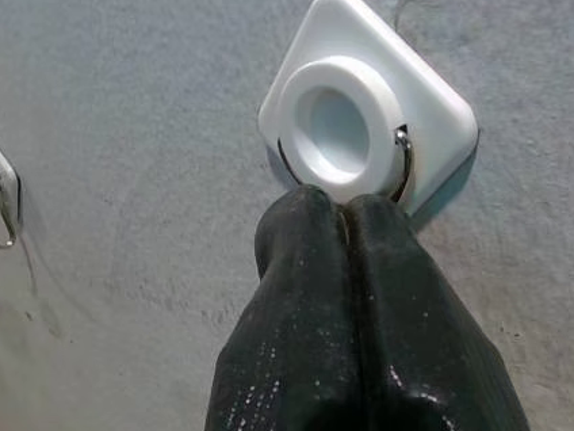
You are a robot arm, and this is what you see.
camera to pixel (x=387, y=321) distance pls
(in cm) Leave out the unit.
6.4
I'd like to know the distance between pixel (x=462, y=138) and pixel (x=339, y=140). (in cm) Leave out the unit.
3.1
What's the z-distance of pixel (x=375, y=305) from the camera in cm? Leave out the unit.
6.7
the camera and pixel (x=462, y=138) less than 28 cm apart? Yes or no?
yes
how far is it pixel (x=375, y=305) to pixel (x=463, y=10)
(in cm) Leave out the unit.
6.7
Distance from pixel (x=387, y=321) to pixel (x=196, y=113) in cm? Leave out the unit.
13.1
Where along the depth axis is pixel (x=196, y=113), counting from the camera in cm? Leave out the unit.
17.9
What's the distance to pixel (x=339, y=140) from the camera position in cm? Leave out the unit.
13.0
